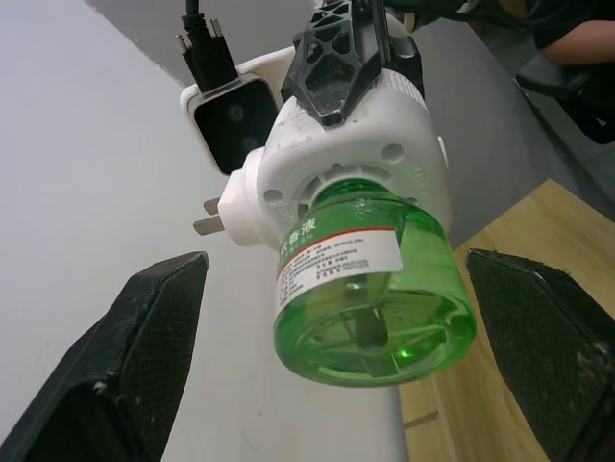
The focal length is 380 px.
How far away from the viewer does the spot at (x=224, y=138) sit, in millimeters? 180 mm.
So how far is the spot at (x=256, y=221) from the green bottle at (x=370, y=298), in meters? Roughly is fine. 0.06 m.
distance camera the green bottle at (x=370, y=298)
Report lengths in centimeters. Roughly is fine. 8 cm.
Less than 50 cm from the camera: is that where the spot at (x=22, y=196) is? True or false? True.
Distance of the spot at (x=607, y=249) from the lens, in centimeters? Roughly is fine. 37 cm.
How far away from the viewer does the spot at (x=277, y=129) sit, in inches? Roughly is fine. 4 in.
